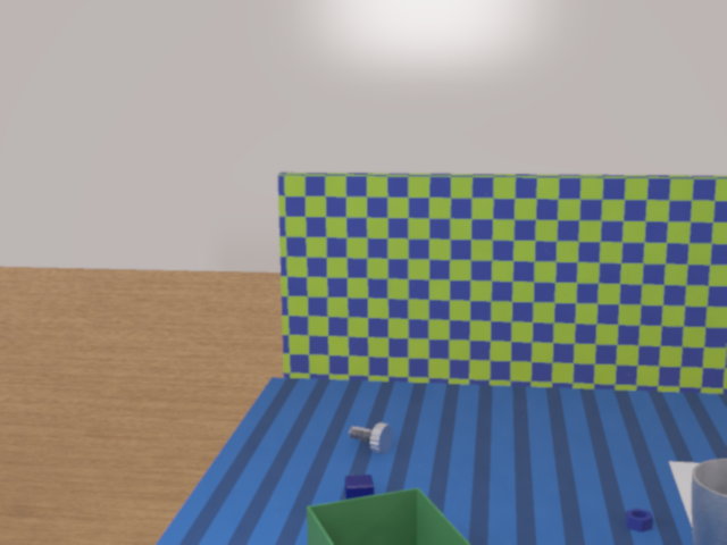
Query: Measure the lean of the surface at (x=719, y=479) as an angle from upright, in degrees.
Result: 3
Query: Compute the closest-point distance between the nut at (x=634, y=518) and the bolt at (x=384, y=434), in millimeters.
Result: 237
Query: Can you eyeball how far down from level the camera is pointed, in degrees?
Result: 13
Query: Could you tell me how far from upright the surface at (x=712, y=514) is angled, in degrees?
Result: 4
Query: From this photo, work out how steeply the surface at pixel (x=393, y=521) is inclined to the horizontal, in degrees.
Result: 90
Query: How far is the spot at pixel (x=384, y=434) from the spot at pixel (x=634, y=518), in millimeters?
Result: 248
